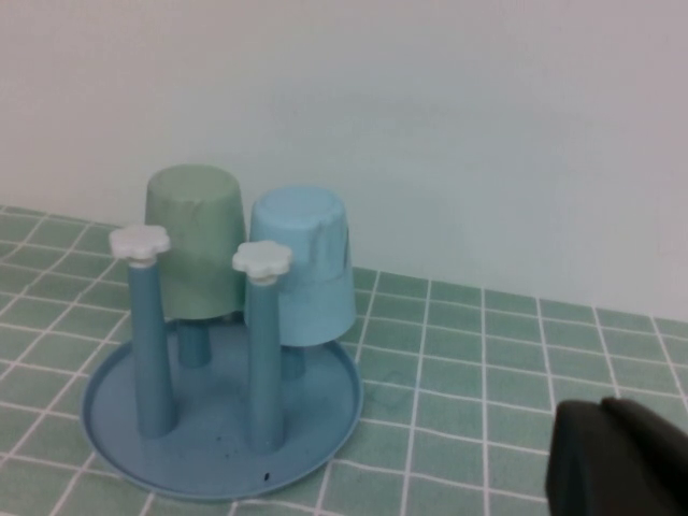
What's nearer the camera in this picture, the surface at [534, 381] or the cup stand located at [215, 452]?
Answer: The cup stand located at [215, 452].
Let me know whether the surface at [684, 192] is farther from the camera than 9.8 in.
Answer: Yep.
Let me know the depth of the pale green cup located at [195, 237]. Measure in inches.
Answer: ~13.1 in.
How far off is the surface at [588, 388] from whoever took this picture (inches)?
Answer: ~15.8 in.
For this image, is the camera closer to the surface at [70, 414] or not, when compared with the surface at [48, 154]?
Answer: Yep.
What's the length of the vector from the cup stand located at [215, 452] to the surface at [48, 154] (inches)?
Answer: ~11.9 in.
